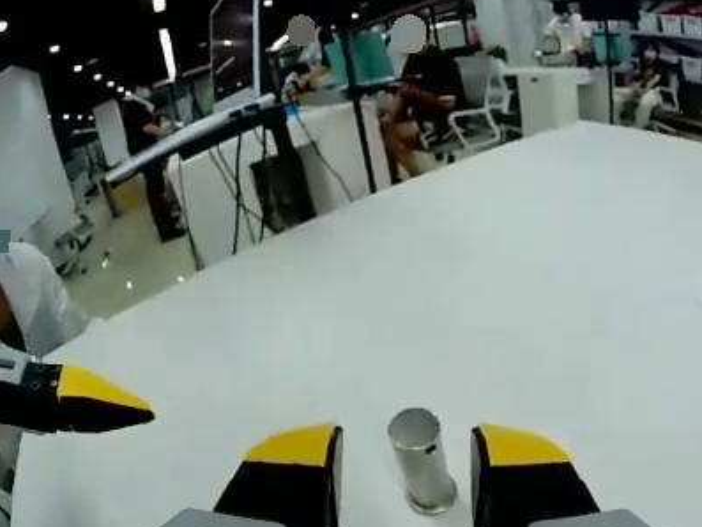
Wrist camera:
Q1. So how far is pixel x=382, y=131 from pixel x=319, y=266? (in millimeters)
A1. 1838 mm.

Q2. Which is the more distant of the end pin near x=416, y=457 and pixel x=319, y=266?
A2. Pixel x=319, y=266.

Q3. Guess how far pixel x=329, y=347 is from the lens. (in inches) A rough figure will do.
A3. 11 in.

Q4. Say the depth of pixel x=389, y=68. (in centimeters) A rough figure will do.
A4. 154 cm.

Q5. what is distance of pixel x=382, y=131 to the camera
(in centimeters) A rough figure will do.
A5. 205 cm.

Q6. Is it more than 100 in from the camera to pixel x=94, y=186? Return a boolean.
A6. True

